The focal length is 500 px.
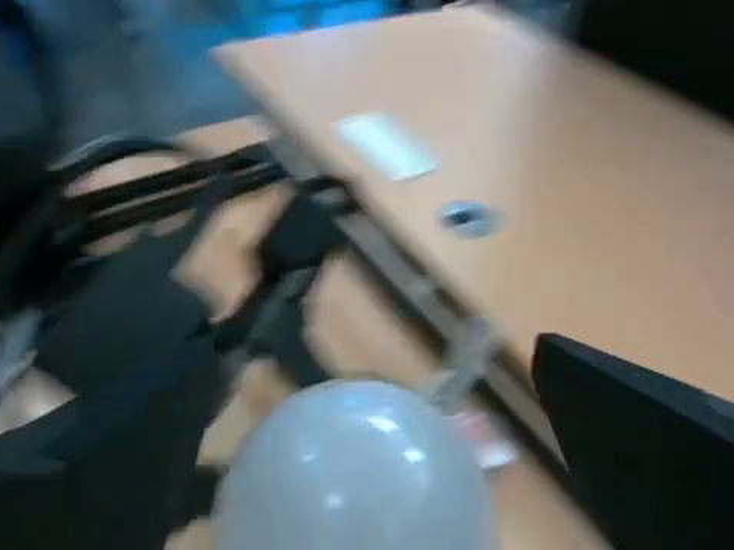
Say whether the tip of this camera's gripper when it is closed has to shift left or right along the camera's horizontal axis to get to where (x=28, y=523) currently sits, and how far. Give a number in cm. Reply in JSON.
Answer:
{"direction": "left", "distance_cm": 4.1}

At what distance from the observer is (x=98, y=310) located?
5.68 inches

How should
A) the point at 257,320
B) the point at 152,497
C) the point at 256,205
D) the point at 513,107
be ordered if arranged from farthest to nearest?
1. the point at 513,107
2. the point at 256,205
3. the point at 257,320
4. the point at 152,497

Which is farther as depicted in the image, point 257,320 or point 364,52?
point 364,52

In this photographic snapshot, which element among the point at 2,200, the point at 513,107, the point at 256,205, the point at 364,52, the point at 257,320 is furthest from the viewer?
the point at 364,52

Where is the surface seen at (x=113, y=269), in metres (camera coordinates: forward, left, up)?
(0.148, 0.077, 0.002)

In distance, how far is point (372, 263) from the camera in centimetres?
62.6

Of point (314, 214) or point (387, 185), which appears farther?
point (387, 185)

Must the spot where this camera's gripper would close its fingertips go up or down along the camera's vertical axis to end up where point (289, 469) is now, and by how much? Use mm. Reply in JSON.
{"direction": "down", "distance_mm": 20}

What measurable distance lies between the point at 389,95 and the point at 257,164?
35.1cm

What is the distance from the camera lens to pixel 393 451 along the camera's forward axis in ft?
0.316

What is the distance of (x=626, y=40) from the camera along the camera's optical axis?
3.683ft

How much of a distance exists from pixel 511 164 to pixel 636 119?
0.356 m

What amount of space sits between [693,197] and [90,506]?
95.4 centimetres

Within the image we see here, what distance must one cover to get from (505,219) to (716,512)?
0.686 metres

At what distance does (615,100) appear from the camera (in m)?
1.052

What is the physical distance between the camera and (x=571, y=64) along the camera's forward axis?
3.796 ft

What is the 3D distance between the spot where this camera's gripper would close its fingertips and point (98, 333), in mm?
90

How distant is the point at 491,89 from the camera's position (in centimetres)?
102.5

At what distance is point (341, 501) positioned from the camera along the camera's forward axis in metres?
0.090

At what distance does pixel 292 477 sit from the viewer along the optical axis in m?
0.095

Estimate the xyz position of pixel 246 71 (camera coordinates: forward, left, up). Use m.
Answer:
(0.983, 0.239, 0.406)

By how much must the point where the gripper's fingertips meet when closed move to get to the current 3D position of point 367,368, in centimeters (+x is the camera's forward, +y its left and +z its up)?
(42.2, 0.5, -8.1)

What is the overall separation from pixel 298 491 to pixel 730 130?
1.209 meters

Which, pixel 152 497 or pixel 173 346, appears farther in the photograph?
pixel 173 346

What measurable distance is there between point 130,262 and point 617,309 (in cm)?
60.8

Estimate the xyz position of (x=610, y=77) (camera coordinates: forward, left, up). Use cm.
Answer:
(113.5, -54.1, 44.0)
